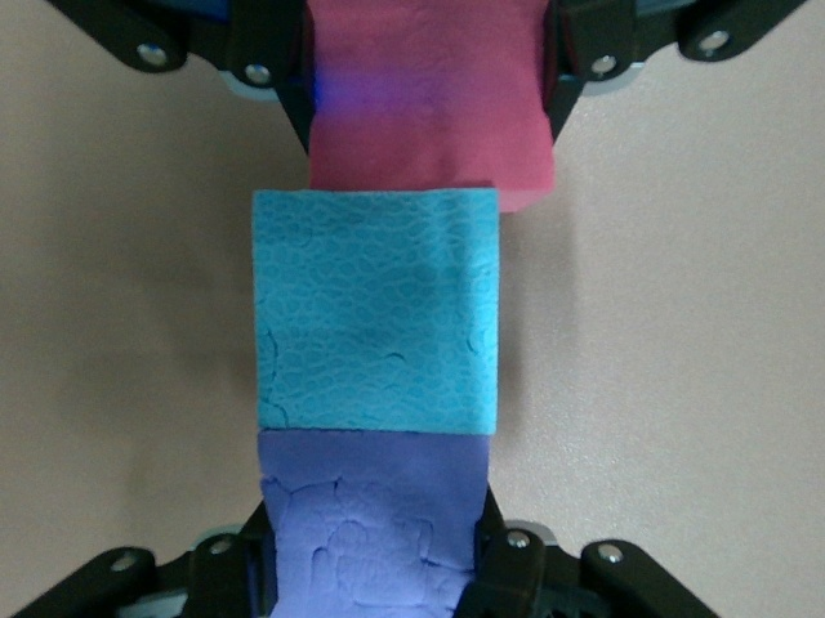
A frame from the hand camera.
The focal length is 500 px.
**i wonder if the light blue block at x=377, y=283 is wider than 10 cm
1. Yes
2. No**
2. No

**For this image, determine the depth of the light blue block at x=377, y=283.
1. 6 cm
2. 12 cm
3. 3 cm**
2. 12 cm

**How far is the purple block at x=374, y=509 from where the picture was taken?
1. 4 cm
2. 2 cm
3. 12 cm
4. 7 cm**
3. 12 cm

